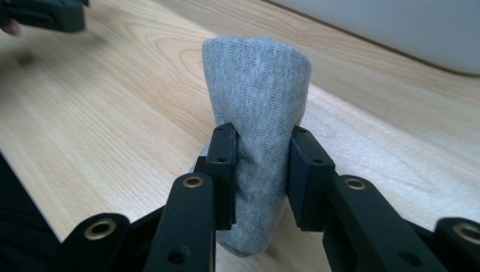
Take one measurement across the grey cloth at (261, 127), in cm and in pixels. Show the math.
Real size ~ 6.8 cm
Edge pixels: (254, 39), (270, 235)
Size in pixels = sqrt((270 - 254)**2 + (235 - 39)**2) = 197 px
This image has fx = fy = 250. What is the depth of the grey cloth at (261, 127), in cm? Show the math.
Depth = focal length * real size / size in pixels = 250 * 6.8 / 197 = 8.6 cm
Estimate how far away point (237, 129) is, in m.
0.092
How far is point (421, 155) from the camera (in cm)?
11.3
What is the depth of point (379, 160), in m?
0.117
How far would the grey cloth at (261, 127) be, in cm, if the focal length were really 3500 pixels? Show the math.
Depth = focal length * real size / size in pixels = 3500 * 6.8 / 197 = 120.8 cm
